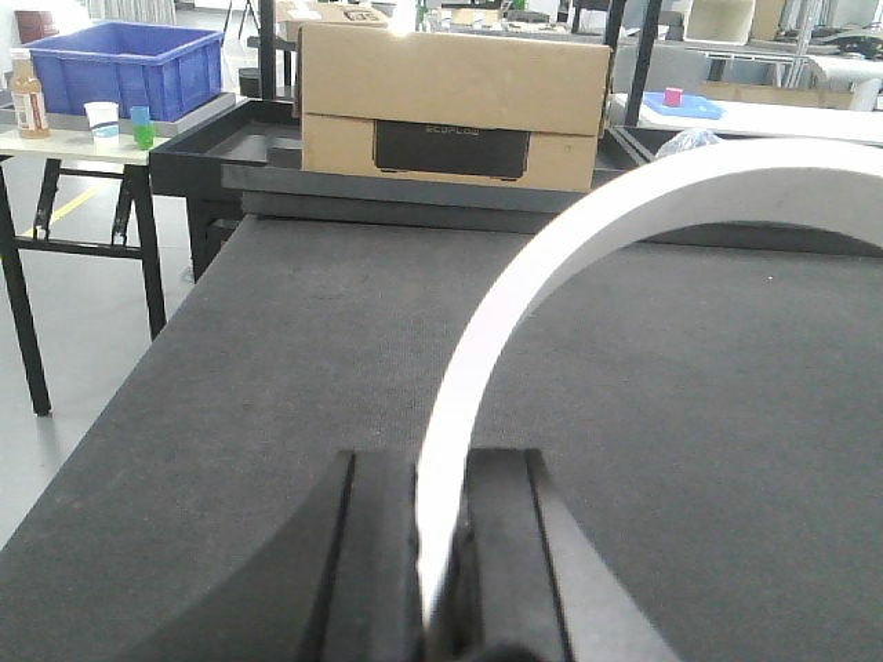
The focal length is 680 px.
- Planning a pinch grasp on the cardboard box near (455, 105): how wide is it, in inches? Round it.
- My estimate is 9 in.
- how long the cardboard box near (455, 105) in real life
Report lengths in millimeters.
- Looks like 454 mm.
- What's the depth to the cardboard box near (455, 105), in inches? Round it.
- The cardboard box near (455, 105) sits about 41 in away.
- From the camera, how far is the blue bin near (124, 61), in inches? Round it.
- 62 in, roughly.
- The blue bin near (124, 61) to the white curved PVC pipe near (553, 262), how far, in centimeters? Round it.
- 168 cm
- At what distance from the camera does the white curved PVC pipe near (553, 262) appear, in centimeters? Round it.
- Around 13 cm.
